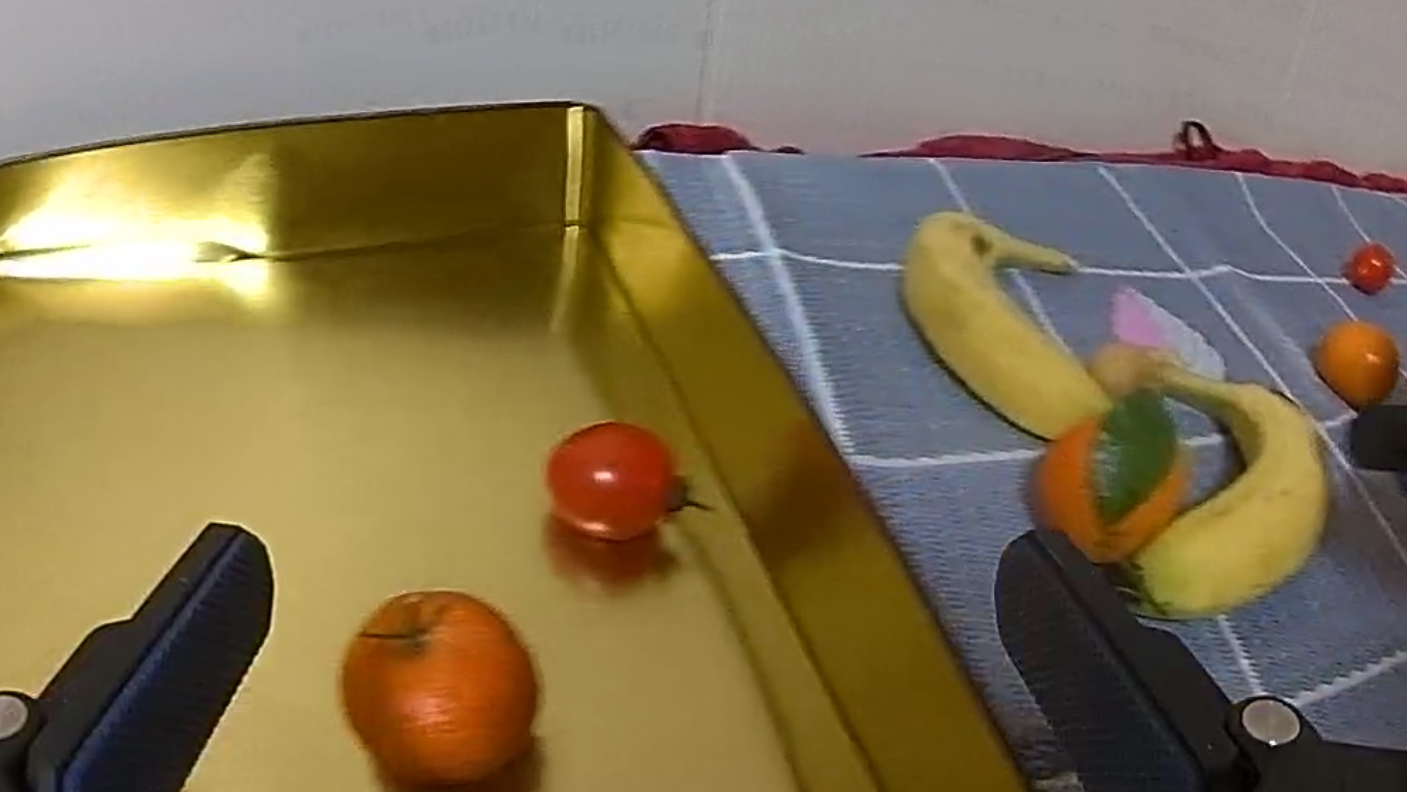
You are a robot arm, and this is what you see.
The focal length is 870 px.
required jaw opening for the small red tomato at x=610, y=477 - 0.031 metres
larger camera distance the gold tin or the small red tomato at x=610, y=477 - the gold tin
